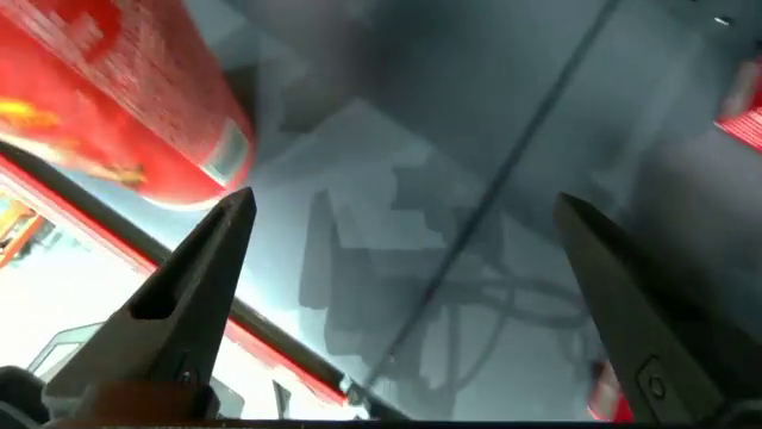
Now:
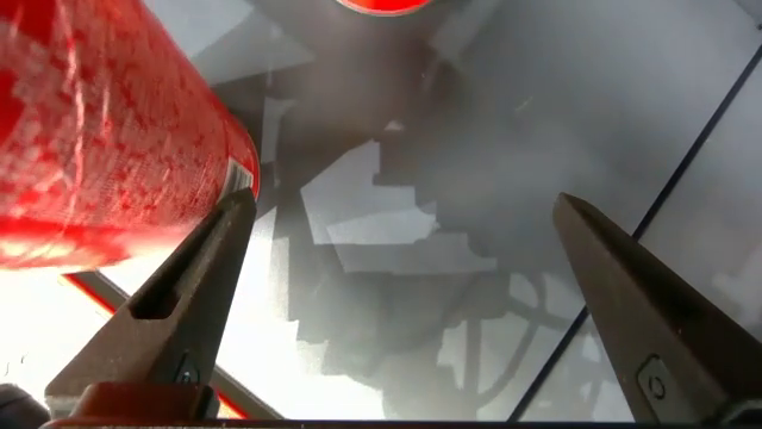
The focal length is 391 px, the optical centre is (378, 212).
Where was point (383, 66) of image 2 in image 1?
[313, 31]
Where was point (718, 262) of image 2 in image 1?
[607, 173]
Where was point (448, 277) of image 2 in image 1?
[373, 193]
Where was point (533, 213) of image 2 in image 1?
[444, 140]
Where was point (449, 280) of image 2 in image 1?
[375, 196]
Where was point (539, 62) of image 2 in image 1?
[444, 21]
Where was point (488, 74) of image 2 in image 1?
[401, 33]
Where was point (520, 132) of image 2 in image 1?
[430, 77]
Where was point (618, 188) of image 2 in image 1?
[517, 117]
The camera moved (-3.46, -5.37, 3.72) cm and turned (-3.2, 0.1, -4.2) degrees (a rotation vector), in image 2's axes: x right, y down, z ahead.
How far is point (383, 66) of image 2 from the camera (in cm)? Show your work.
Match in image 1: (313, 31)
Lens distortion: small
Without the rotation = (313, 31) rotated by (3.2, -0.1, 4.2) degrees = (325, -1)
Shift in y = -1 - 66 = -67 px
Pixels from centre = -1 - 212 = -213 px
Depth = (focal length * move down - pixels from centre * move ahead) / shift = (391 * (-5.37) - (-213) * 3.72) / (-67) = (-2099.67 - (-792.36)) / (-67) = -1307.31 / (-67) = 19.5 cm
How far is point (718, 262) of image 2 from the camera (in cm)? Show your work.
Match in image 1: (607, 173)
Lens distortion: small
Without the rotation = (607, 173) rotated by (3.2, -0.1, 4.2) degrees = (610, 168)
Shift in x = 610 - 718 = -108 px
Pixels from centre = 610 - 378 = 232 px
Depth = (focal length * move right - pixels from centre * move ahead) / shift = (391 * (-3.46) - 232 * 3.72) / (-108) = (-1352.86 - 863.04) / (-108) = -2215.9 / (-108) = 20.5 cm
